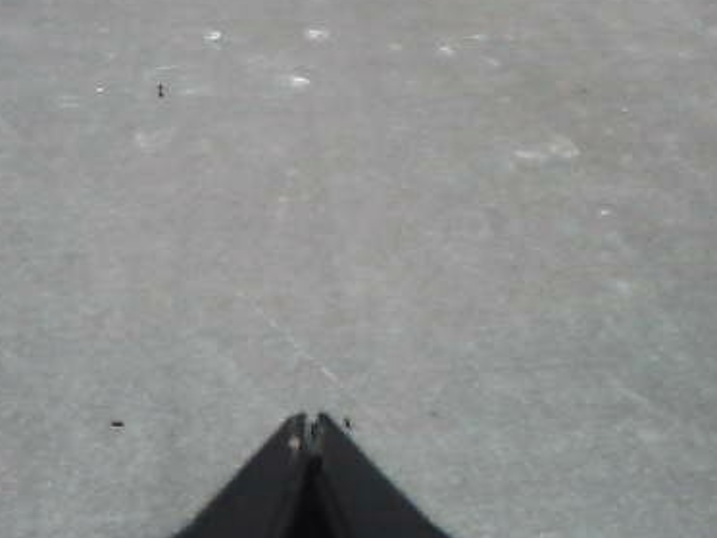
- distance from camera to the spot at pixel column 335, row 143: 43.2 centimeters
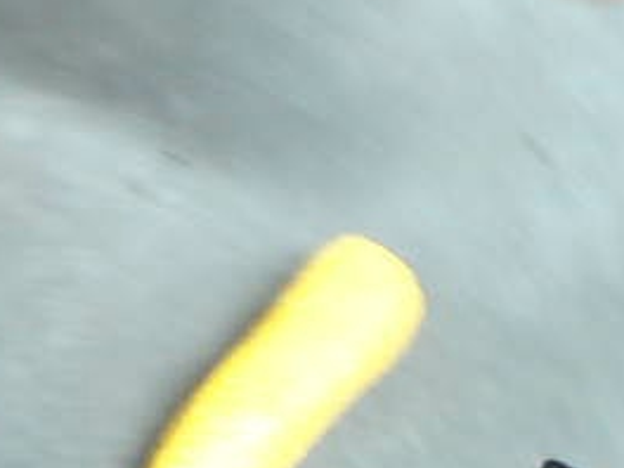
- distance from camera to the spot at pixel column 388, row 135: 49.5 centimeters
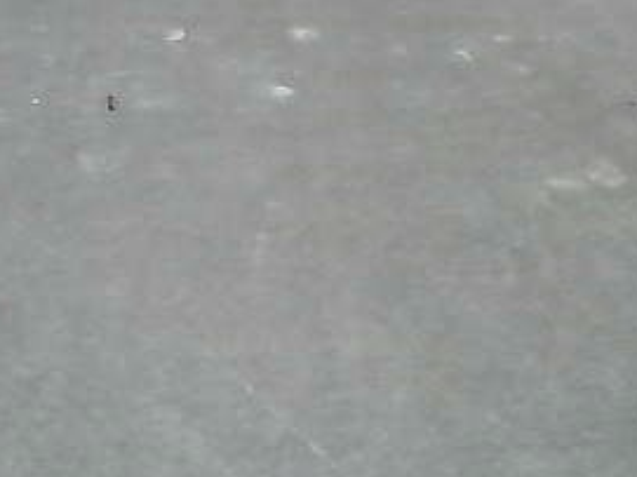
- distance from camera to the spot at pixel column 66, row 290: 35.2 centimeters
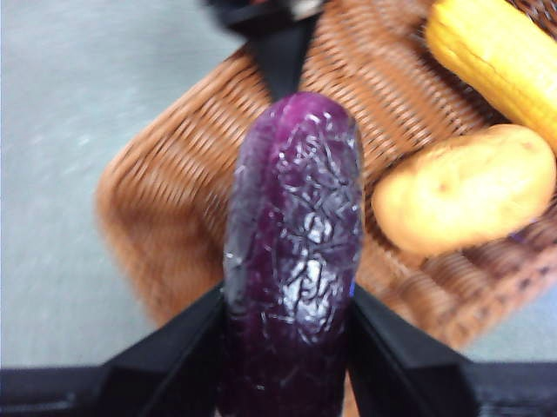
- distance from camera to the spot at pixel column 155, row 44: 49.5 centimeters
